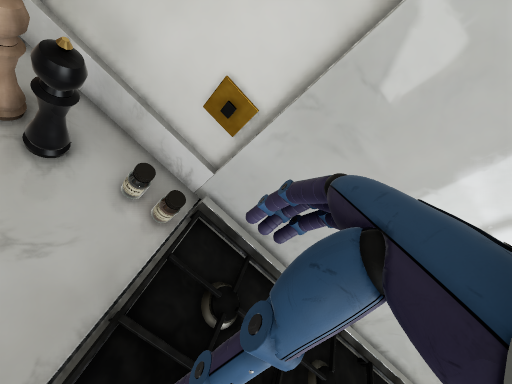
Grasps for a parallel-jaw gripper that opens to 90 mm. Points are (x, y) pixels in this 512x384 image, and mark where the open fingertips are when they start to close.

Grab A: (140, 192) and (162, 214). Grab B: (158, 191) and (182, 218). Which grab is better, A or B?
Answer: B

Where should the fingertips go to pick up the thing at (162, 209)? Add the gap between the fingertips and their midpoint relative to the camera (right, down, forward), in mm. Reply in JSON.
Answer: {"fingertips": [[159, 195], [180, 215]], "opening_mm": 61, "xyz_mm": [-181, 28, 500]}

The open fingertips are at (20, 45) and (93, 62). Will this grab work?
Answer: Yes

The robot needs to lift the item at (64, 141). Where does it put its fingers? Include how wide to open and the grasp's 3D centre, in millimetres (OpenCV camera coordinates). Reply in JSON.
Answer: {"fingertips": [[31, 34], [88, 81]], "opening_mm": 80, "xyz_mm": [-264, -180, 320]}

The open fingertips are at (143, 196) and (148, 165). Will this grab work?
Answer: Yes

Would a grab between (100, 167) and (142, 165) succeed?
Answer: No

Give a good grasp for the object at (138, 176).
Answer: [[126, 170], [153, 186]]

